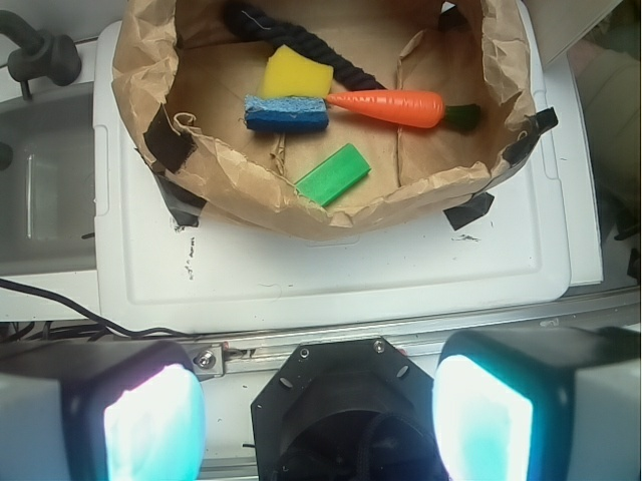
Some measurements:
[request] Work out how far the surface at (55,146) is from the camera's viewpoint.
[reply] About 29.3 centimeters.
[request] How far is the surface at (421,308) from me, looking through this camera?
[reply] About 27.4 centimeters.
[request] From this vantage point, how far off is the surface at (479,295)?
[reply] About 27.3 centimeters.
[request] Tell me how far into the scene the surface at (289,420) sits, measured from the camera.
[reply] About 23.4 centimeters.
[request] The surface at (316,290) — depth?
[reply] About 27.7 centimeters.
[request] What's the distance to the surface at (58,120) from the camera position?
[reply] About 29.5 centimeters.
[request] What is the Euclidean distance between the surface at (55,146) and the surface at (190,89)?
[reply] About 14.0 centimeters.
[request] How far does the camera sit from the surface at (190,89)?
[reply] About 28.5 centimeters.
